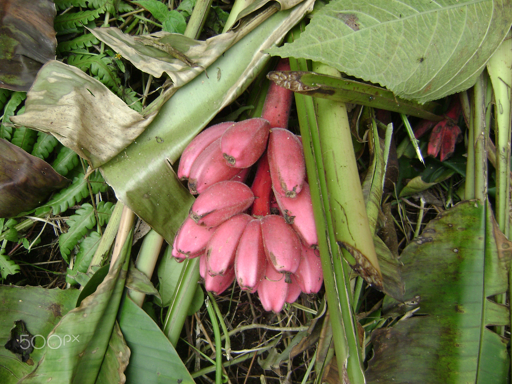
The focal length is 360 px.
[INFO] depth to the pink banana bunch located at x=256, y=212: 383 millimetres
[INFO] the curled dry leaf located at x=81, y=114 z distance from camera: 369 millimetres
[INFO] depth margin the green plant stem located at x=480, y=138 over pixel x=339, y=304: 94 millimetres
